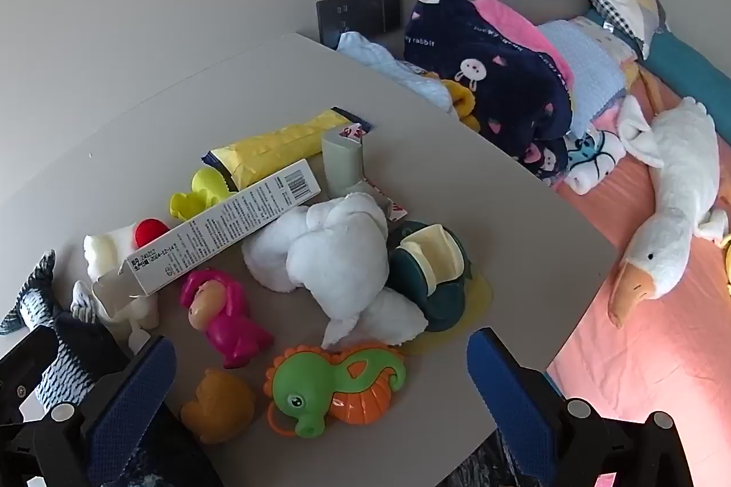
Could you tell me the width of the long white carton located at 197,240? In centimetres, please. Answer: 2.7 cm.
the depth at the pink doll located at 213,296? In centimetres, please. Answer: 19.8 cm.
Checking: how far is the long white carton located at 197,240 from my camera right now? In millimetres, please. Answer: 209 mm.
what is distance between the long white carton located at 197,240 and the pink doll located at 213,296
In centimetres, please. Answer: 3.7 cm.
